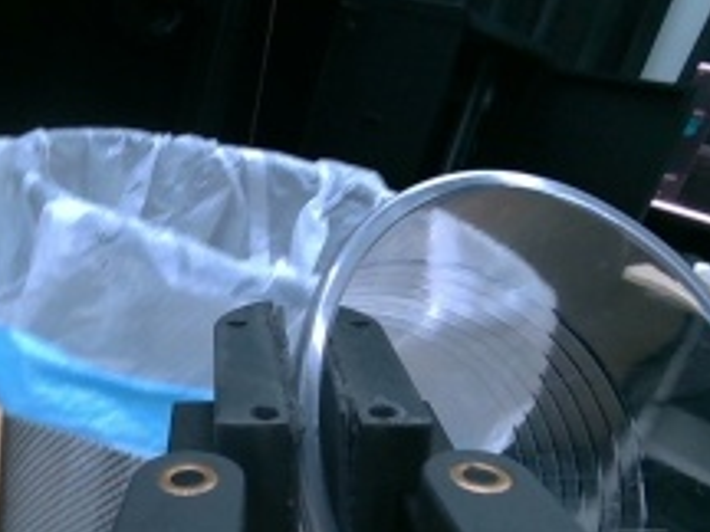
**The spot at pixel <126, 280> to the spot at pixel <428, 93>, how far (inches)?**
Just about 63.8 in.

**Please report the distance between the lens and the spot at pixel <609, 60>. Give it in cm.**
Its depth is about 213.0 cm.

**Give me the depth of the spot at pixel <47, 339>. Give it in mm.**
Estimated at 202 mm.

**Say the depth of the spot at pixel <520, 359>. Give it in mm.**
Somewhere near 182 mm.

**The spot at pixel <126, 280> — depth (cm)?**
Looks like 20.5 cm.

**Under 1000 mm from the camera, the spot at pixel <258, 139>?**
no

